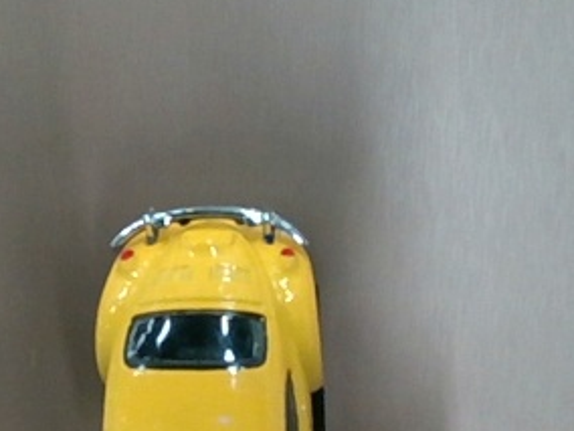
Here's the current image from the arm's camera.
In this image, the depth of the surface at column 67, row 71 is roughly 16.6 centimeters.
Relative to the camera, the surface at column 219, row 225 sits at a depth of 15.3 centimeters.
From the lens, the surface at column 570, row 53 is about 16.3 centimeters away.
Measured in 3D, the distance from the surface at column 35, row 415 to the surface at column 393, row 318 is 8.2 centimeters.
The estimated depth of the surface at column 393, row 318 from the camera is 16.8 centimeters.
